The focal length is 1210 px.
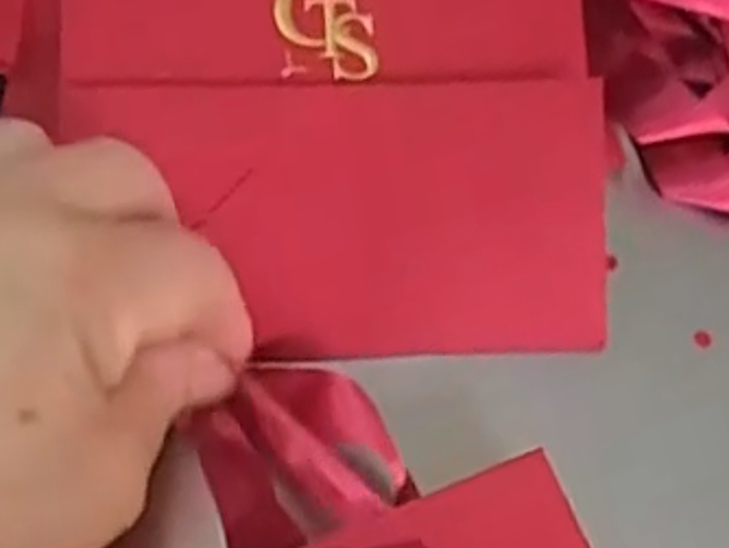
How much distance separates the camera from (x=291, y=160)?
309mm

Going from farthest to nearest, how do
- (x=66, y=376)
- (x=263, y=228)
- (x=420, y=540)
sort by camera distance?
(x=263, y=228) > (x=420, y=540) > (x=66, y=376)

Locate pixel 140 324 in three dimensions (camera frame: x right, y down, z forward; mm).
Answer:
(-44, 10, 236)

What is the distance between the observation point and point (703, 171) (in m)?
0.348

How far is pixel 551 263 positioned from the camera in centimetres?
31.7

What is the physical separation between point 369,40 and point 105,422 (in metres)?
0.140

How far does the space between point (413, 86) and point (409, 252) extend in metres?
0.046

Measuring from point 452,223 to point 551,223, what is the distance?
0.084 feet

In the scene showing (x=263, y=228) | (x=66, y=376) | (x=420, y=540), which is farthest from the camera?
(x=263, y=228)

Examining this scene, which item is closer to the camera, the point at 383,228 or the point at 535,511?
the point at 535,511

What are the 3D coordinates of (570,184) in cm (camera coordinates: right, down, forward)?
(5.4, -2.3, 31.5)

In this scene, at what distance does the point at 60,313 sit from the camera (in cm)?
22.0

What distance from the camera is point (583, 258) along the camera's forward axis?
0.317 metres

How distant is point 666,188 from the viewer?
1.157 feet

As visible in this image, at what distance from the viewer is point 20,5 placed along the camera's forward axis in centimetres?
31.5

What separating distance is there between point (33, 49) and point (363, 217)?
0.321 feet

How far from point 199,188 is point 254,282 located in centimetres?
2.8

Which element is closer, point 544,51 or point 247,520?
point 247,520

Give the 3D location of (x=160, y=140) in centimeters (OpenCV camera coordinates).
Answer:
(-5.2, -3.4, 30.8)

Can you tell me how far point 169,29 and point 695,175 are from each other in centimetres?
15.5

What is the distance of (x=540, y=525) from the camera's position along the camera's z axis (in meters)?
0.277

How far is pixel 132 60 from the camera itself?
0.315 m

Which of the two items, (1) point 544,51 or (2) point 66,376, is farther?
(1) point 544,51
